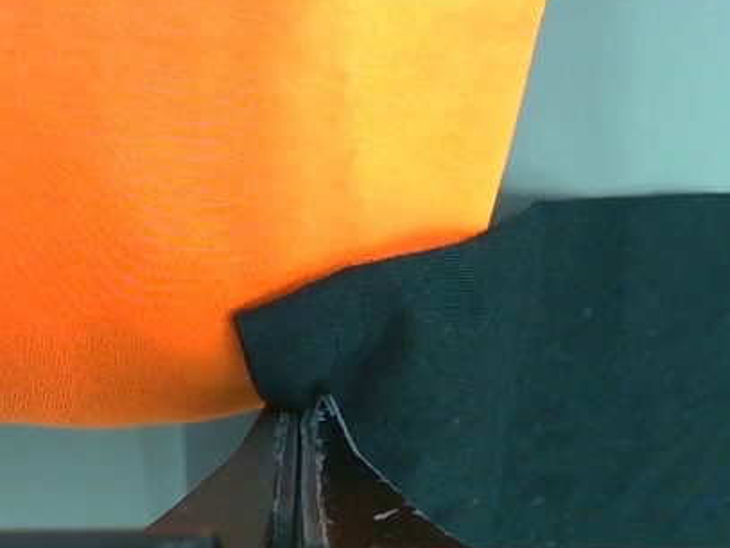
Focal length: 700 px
[request] the depth at the black cloth near 429,359? Use centimetres.
[reply] Around 16.5 centimetres
[request] From where this photo was taken, how far away is the orange t-shirt near 110,126? Use centimetres.
[reply] Around 13.1 centimetres
[request] Guess how far the surface at 506,473 is from the lens. Use centimetres.
[reply] Around 18.9 centimetres
[request] How far from the camera would you say the surface at 8,208 is? Use centimetres.
[reply] Around 12.9 centimetres
